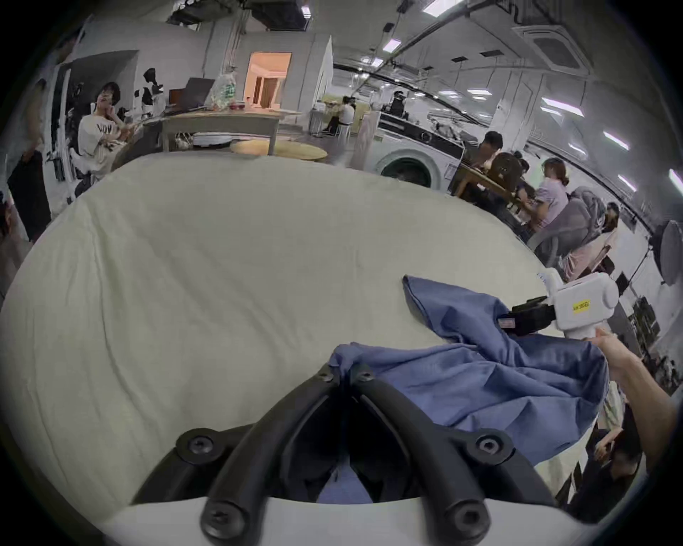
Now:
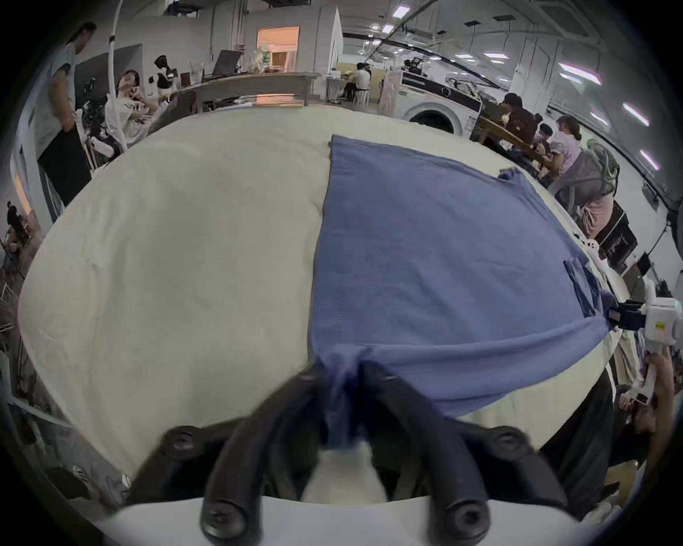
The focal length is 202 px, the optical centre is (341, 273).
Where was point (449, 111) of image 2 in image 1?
[427, 158]
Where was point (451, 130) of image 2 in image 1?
[428, 181]
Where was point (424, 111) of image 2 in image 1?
[399, 159]
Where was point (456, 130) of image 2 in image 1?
[434, 180]
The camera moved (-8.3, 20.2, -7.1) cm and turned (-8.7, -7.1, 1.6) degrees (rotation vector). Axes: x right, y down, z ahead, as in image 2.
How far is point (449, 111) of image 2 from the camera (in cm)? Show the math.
In image 1: (427, 158)
Lens distortion: too large to triangulate
Estimated depth ≈ 90.1 cm
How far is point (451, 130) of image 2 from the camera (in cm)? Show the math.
In image 1: (428, 181)
Lens distortion: too large to triangulate
Estimated depth ≈ 102.1 cm
